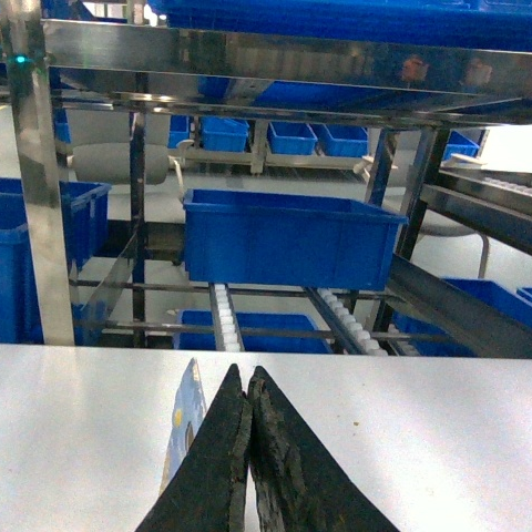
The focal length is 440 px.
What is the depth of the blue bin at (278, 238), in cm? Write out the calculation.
Physical span: about 44.1 cm
Edges: (186, 234), (394, 244)
Span in the image = sqrt((394 - 186)^2 + (244 - 234)^2) = 208 px
Distance = focal length * physical span / span in the image = 440 * 44.1 / 208 = 93.3 cm
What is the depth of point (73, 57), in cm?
39.0
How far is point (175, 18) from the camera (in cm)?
40.2
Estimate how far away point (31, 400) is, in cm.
46.5
